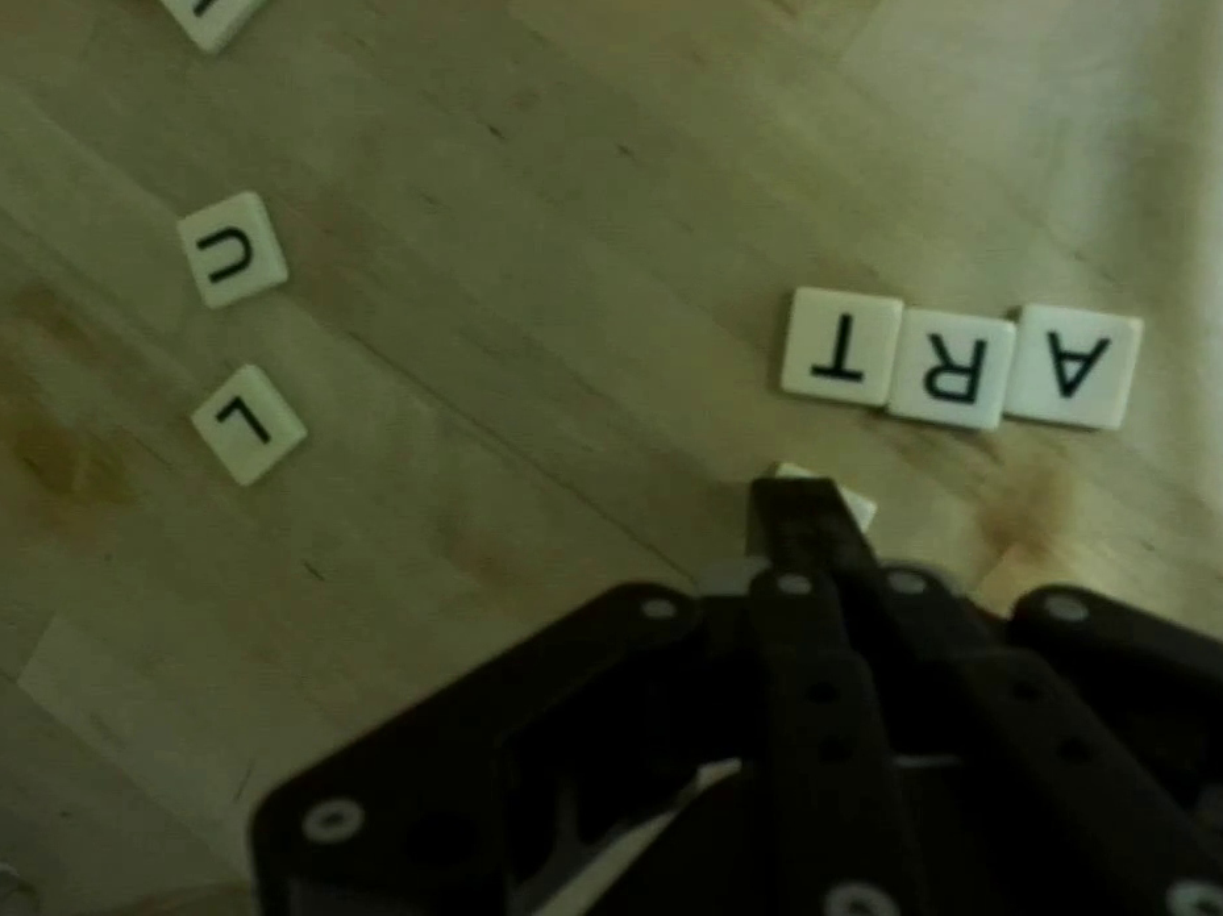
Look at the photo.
Grasp planning: width of the tile @ column 1077, row 345? [cm] Reply in plain English.

Roughly 1.9 centimetres.

Estimate how far from the lens the tile @ column 1077, row 345 is. [cm] Reply in plain English.

About 16.0 centimetres from the camera.

